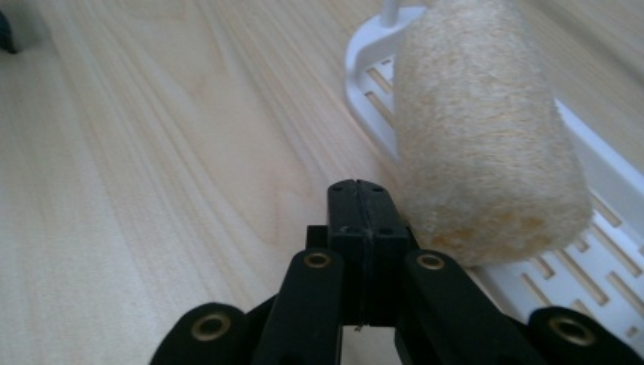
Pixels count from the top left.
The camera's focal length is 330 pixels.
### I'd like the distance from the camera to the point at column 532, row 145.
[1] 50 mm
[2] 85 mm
2

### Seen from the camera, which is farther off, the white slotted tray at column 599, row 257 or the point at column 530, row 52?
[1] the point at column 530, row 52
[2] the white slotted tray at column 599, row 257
2

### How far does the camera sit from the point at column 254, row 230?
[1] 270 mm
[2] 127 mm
2

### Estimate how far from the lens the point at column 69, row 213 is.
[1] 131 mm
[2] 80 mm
1

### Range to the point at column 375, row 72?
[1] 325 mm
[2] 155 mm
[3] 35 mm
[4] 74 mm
2

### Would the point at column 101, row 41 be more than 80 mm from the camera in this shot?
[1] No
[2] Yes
2

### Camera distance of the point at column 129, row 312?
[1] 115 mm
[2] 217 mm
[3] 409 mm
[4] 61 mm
1

